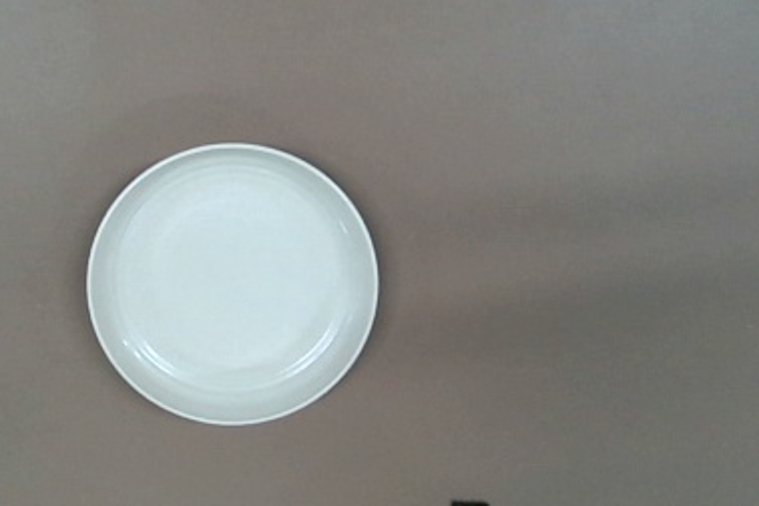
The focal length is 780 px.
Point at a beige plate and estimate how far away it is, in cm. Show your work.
Pixel: (231, 284)
Opposite edges: (114, 363), (352, 204)
Apparent span = sqrt((352 - 114)^2 + (363 - 204)^2) = 286 px
Actual span ≈ 19.9 cm
Depth = focal length * actual span / apparent span = 780 * 19.9 / 286 = 54.3 cm
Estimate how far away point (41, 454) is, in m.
0.57
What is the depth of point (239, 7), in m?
0.52
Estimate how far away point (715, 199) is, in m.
0.56
